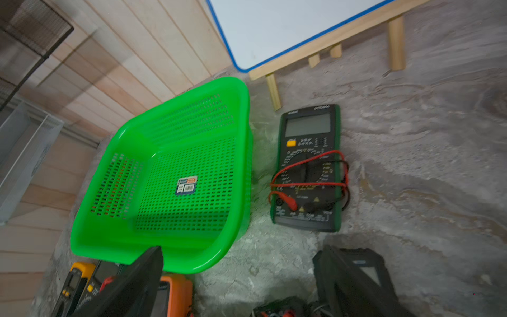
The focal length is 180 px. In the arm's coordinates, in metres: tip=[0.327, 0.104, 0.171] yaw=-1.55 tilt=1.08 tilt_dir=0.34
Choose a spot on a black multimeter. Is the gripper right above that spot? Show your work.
Black multimeter: pixel (309, 136)
Where the gripper would land: (310, 264)
Gap right in the picture ≈ 0.031 m
Gap up in the picture ≈ 0.148 m
Picture right, in the arm's axes = (cos(yaw), sin(yaw)) = (cos(-1.55), sin(-1.55)) = (0.021, -1.000)
Picture up, in the arm's axes = (-sin(yaw), cos(yaw)) = (1.000, 0.021)
Move = gap right · picture right + gap up · picture up = 0.031 · (0.021, -1.000) + 0.148 · (1.000, 0.021) = (0.149, -0.028) m
Target = tip + move = (0.327, 0.104) + (0.149, -0.028) = (0.476, 0.076) m
Length of the move = √(0.149² + (-0.028)²) = 0.152 m
Lined up (within 0.02 m)? 0.152 ≥ 0.02, so no
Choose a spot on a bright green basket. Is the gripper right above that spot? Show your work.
Bright green basket: pixel (191, 138)
Where the gripper would land: (310, 264)
Gap right in the picture ≈ -0.225 m
Gap up in the picture ≈ 0.241 m
Picture right, in the arm's axes = (cos(yaw), sin(yaw)) = (cos(-1.55), sin(-1.55)) = (0.021, -1.000)
Picture up, in the arm's axes = (-sin(yaw), cos(yaw)) = (1.000, 0.021)
Move = gap right · picture right + gap up · picture up = -0.225 · (0.021, -1.000) + 0.241 · (1.000, 0.021) = (0.236, 0.230) m
Target = tip + move = (0.327, 0.104) + (0.236, 0.230) = (0.563, 0.334) m
Length of the move = √(0.236² + 0.230²) = 0.330 m
Lined up (within 0.02 m)? 0.330 ≥ 0.02, so no
